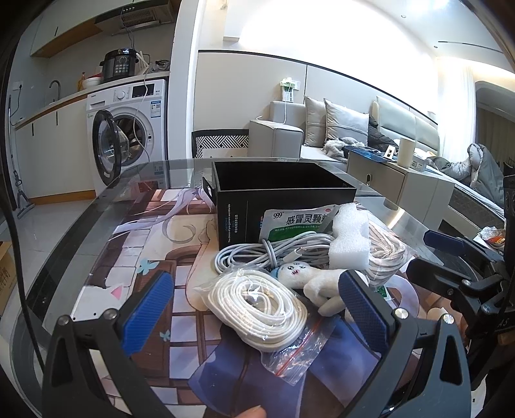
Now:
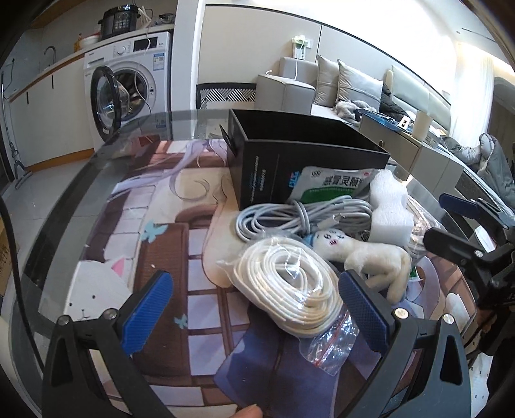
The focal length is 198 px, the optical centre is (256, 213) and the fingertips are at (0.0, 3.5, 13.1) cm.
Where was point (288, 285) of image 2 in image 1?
[252, 307]
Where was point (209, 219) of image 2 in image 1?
[193, 258]
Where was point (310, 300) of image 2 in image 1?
[271, 319]
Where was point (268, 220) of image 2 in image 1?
[242, 257]
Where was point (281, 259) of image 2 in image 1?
[246, 287]
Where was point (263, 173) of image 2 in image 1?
[235, 217]
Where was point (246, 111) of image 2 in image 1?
[224, 163]
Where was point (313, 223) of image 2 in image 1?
[281, 258]
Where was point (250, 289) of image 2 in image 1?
[219, 310]
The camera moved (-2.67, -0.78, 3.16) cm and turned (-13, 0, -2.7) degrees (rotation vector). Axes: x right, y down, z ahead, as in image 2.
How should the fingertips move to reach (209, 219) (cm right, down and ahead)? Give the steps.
Match in image 1: (193, 258)
Lens distortion: too large to triangulate
Estimated depth: about 18.3 cm
Right of the camera = (x - centre x) * depth / focal length = (209 - 256) * 18.3 / 198 = -4.3 cm
Down from the camera = (y - centre y) * depth / focal length = (219 - 213) * 18.3 / 198 = 0.6 cm
Offset = (right, down, depth) - fingertips = (-4.3, 0.6, 18.3) - (0.0, 3.5, 13.1) = (-4.3, -2.9, 5.2) cm
If I closed now, would that point be between the fingertips? no
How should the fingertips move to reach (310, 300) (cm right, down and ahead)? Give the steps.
Match in image 1: (271, 319)
Lens distortion: too large to triangulate
Estimated depth: about 11.3 cm
Right of the camera: about 3.4 cm
Down from the camera: about 5.4 cm
Offset = (right, down, depth) - fingertips = (3.4, 5.4, 11.3) - (0.0, 3.5, 13.1) = (3.4, 1.9, -1.8) cm
If I closed now, would that point be between the fingertips? maybe
